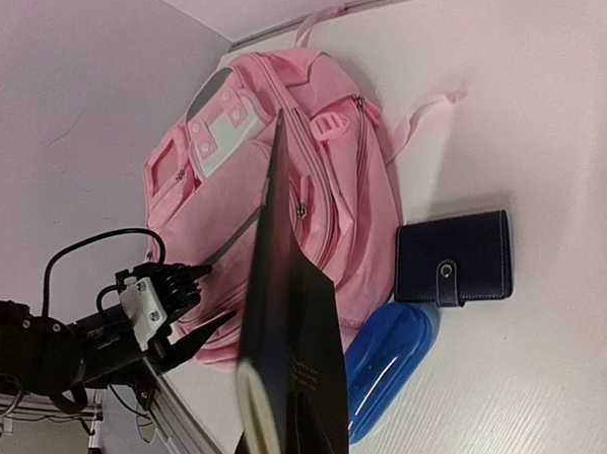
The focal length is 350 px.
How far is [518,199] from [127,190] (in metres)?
0.765

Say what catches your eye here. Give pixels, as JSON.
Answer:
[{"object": "book", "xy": [292, 370]}]

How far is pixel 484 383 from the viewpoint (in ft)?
0.809

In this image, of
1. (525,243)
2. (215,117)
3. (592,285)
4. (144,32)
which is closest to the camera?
(592,285)

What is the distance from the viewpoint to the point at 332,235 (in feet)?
1.036

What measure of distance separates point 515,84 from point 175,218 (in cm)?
42.4

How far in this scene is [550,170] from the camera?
25.3 centimetres

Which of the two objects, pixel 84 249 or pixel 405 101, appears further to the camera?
pixel 84 249

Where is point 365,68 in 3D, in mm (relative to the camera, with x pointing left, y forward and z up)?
(-86, 440, 216)

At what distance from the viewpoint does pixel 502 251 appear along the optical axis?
0.253m

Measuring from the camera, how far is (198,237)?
0.387 metres

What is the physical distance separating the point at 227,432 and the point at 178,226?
37.7cm

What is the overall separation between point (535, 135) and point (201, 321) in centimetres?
38.8

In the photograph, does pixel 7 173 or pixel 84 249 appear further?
pixel 84 249

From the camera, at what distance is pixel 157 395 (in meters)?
0.564

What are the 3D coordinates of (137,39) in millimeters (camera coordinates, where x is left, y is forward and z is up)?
(381, 669, 440)

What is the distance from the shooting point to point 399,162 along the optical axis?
0.367 m

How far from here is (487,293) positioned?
0.254 meters
